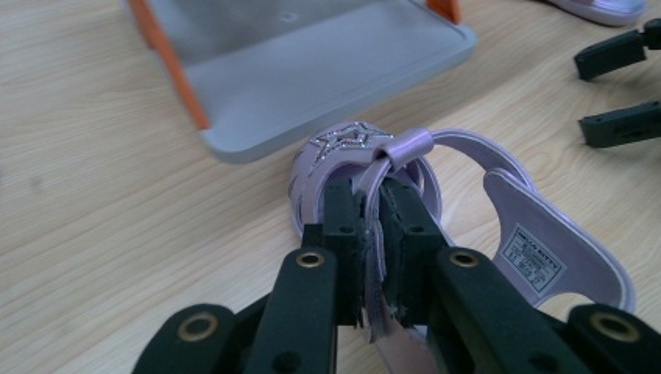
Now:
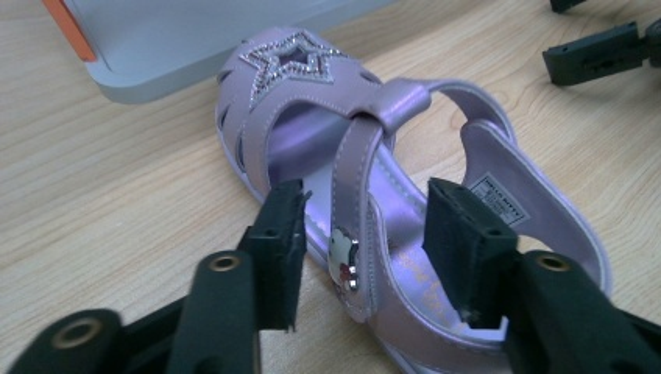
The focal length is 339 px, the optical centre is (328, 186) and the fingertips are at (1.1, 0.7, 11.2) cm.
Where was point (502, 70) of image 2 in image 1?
[543, 134]
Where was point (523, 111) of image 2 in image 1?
[564, 170]
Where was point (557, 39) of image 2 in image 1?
[587, 105]
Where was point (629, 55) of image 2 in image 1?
[654, 128]
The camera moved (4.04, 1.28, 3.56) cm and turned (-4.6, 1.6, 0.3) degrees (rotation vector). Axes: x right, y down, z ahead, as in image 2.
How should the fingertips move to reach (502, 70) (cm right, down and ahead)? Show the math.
Same point in image 1: (543, 134)
Lens distortion: small
With the camera's turn undone = (543, 134) rotated by (4.6, -1.6, -0.3) degrees = (533, 106)
Shift in y = 106 − 70 = 36 px
Pixels from centre = 106 − 186 = -80 px
Depth = (focal length × move down − pixels from centre × move ahead) / shift = (339 × 1.28 − (-80) × 3.56) / 36 = (433.92 − (-284.8)) / 36 = 718.72 / 36 = 20.0 cm
Right of the camera = (x − centre x) × depth / focal length = (502 − 328) × 20.0 / 339 = 10.3 cm
Down from the camera = (y − centre y) × depth / focal length = (70 − 186) × 20.0 / 339 = -6.8 cm
Offset = (right, down, depth) − fingertips = (10.3, -6.8, 20.0) − (1.1, 0.7, 11.2) = (9.2, -7.5, 8.8) cm
Is that point where the fingertips would close? no
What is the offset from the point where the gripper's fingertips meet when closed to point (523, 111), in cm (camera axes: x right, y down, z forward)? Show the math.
Same point in image 1: (564, 170)
Lens distortion: small
With the camera's turn undone = (564, 170) rotated by (4.6, -1.6, -0.3) degrees = (552, 142)
Shift in y = 142 − 111 = 31 px
Pixels from centre = 142 − 186 = -44 px
Depth = (focal length × move down − pixels from centre × move ahead) / shift = (339 × 1.28 − (-44) × 3.56) / 31 = (433.92 − (-156.64)) / 31 = 590.56 / 31 = 19.1 cm
Right of the camera = (x − centre x) × depth / focal length = (523 − 328) × 19.1 / 339 = 11.0 cm
Down from the camera = (y − centre y) × depth / focal length = (111 − 186) × 19.1 / 339 = -4.2 cm
Offset = (right, down, depth) − fingertips = (11.0, -4.2, 19.1) − (1.1, 0.7, 11.2) = (9.9, -4.9, 7.9) cm
Is that point where the fingertips would close? no
